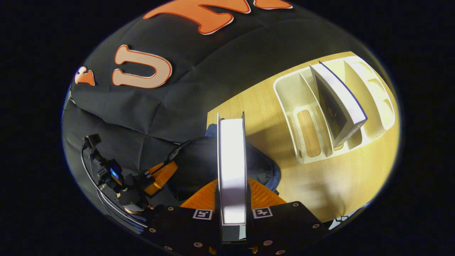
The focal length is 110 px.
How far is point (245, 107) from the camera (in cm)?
57.5
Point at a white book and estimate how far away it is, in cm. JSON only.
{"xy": [231, 126], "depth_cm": 13.3}
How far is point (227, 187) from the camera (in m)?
0.11
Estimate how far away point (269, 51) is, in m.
0.33
